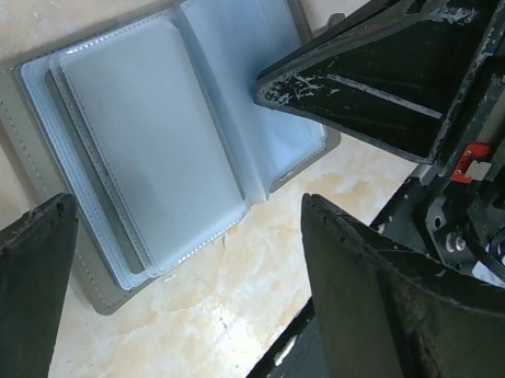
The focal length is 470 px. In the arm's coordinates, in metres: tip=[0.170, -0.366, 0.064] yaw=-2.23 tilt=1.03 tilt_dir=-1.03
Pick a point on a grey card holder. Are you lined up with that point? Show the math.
Grey card holder: pixel (136, 125)
Going straight down, the gripper lands at: (133, 199)
Offset right in the picture ≈ 0.001 m
Offset up in the picture ≈ 0.028 m
Picture right, in the arm's axes = (cos(yaw), sin(yaw)) = (cos(-2.23), sin(-2.23)) = (-0.612, -0.790)
Picture up, in the arm's axes = (-sin(yaw), cos(yaw)) = (0.790, -0.612)
Move = offset right * picture right + offset up * picture up = 0.001 * (-0.612, -0.790) + 0.028 * (0.790, -0.612) = (0.022, -0.018) m
Target = tip + move = (0.170, -0.366) + (0.022, -0.018) = (0.192, -0.384) m
Distance to move = sqrt(0.022^2 + (-0.018)^2) = 0.028 m
Lined up (within 0.02 m)? 0.028 >= 0.02, so no
